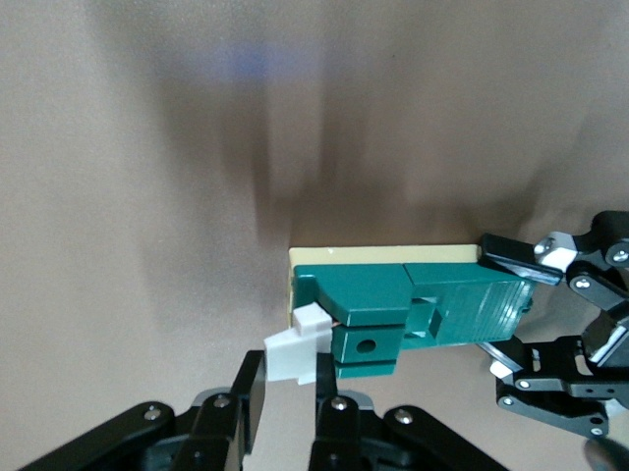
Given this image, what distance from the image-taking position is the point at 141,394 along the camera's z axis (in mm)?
216

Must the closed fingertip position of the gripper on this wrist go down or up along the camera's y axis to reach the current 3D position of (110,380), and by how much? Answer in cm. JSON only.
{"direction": "down", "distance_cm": 1.9}

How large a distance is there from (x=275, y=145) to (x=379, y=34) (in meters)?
0.059

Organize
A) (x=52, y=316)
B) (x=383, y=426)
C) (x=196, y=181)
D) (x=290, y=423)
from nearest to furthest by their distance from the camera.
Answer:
1. (x=383, y=426)
2. (x=196, y=181)
3. (x=52, y=316)
4. (x=290, y=423)

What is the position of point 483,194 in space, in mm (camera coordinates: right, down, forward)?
(82, -21, 188)

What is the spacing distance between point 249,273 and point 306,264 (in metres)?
0.032

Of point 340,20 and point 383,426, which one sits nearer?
point 383,426

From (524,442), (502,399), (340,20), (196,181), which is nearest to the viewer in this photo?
(340,20)

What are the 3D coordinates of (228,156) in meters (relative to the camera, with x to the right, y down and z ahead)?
(-0.037, -0.034, 0.160)

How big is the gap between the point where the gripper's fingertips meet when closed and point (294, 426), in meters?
0.109

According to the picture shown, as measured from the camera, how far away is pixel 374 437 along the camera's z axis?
109 millimetres

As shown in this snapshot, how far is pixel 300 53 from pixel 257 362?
4.74 inches

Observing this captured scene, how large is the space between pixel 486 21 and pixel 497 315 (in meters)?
0.133

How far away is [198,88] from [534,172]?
0.160 meters

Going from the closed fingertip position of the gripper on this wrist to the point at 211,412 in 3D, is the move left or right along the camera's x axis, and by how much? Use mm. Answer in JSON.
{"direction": "left", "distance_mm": 21}

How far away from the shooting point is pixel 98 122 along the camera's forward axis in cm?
14.6

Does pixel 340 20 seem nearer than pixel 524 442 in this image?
Yes

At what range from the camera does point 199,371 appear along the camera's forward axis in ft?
0.704

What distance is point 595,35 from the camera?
0.521 ft

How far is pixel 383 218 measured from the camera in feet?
0.608

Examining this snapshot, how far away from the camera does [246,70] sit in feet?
0.476

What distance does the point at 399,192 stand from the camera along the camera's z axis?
18.0cm

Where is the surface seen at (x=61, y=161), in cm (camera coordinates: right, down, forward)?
(-10.2, -3.0, 15.0)

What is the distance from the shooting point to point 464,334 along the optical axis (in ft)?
0.629

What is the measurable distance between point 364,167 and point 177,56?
0.087 metres

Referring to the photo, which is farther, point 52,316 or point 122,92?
point 52,316

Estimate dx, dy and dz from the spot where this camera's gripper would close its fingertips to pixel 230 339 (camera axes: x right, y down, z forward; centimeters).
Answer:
(-3.6, -0.4, 4.3)
